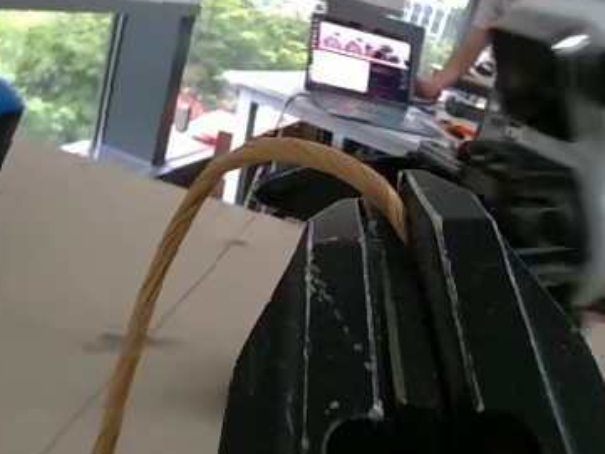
the open laptop at x=361, y=64–pixel x=403, y=54 distance (centimeters): 12
the open laptop at x=361, y=64 distance from lens (centimeters): 162
shallower of pixel x=324, y=225 and pixel x=584, y=133: pixel x=324, y=225
camera-to-pixel x=493, y=295 distance (centimeters): 7
depth to pixel x=573, y=153 (centimeters): 24
estimated depth of pixel x=597, y=193 (centimeters): 24
nearest to cam (pixel x=424, y=198|pixel x=403, y=54): pixel x=424, y=198
direct distance pixel x=584, y=133–pixel x=324, y=225 (centimeters): 19
